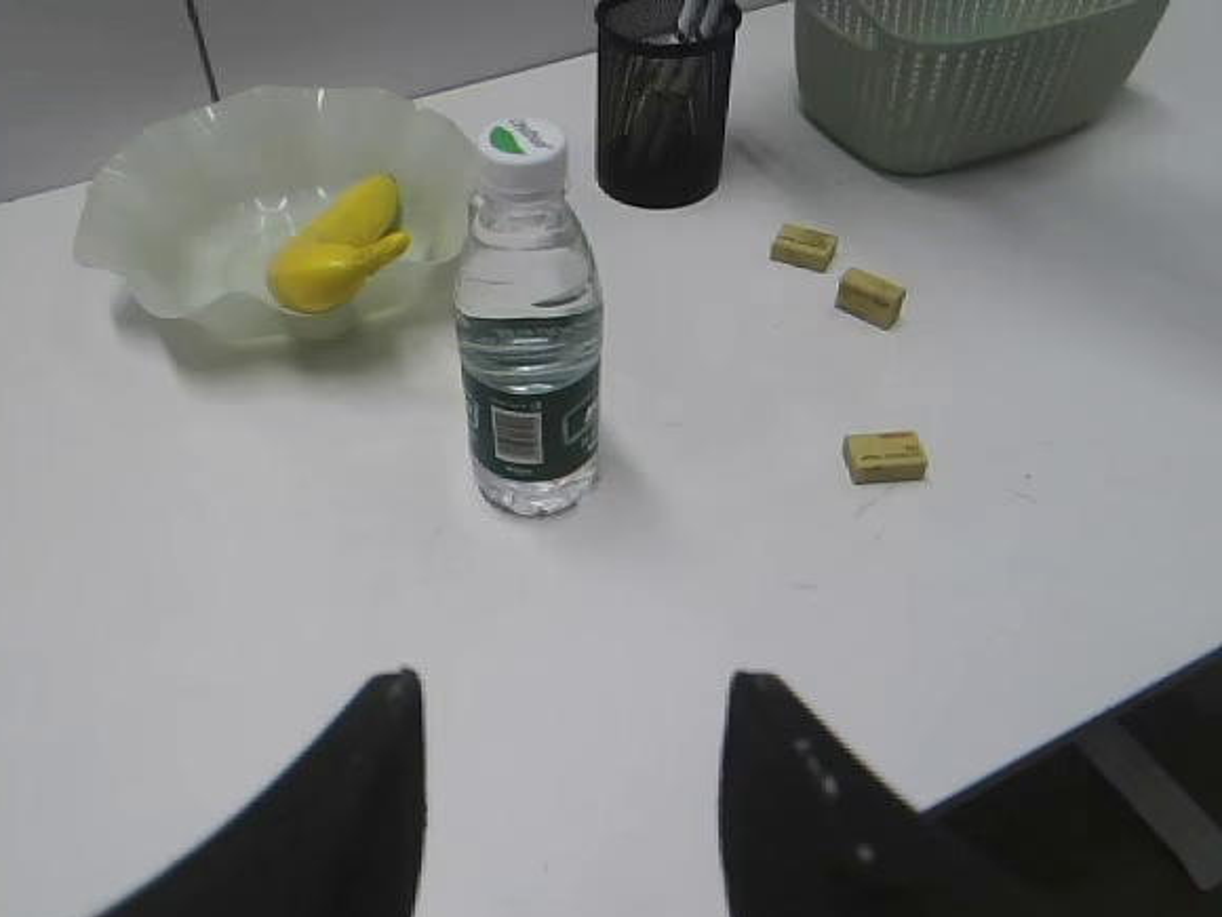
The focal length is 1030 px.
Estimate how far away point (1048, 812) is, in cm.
98.1
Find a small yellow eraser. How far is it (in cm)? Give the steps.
Pixel: (888, 454)
Opposite edges: (846, 460), (926, 455)
Apparent span = √((926 − 846)² + (460 − 455)²) = 80 px
True span ≈ 3.6 cm
Depth = focal length × true span ÷ apparent span = 1030 × 3.6 ÷ 80 = 46.4 cm
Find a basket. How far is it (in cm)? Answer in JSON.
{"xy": [923, 85], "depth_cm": 58.4}
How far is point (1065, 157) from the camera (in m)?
0.65
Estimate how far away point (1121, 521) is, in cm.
45.6
